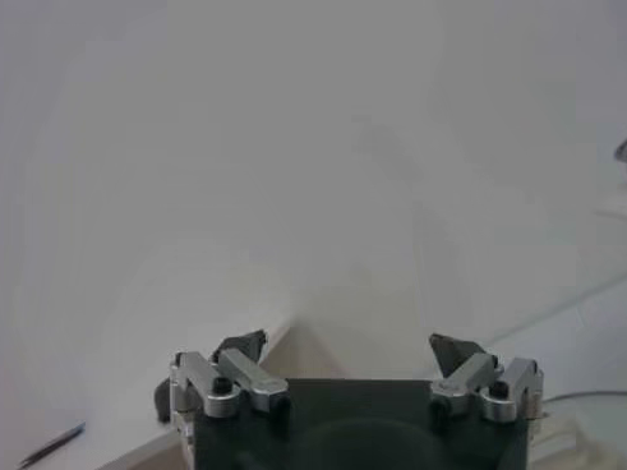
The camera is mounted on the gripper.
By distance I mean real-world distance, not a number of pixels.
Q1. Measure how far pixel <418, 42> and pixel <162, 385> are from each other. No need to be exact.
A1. 23 inches

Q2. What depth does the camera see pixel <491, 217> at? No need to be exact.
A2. 25 inches

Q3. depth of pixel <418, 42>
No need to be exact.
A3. 24 inches

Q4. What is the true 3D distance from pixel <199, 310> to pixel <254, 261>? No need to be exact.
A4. 6 inches

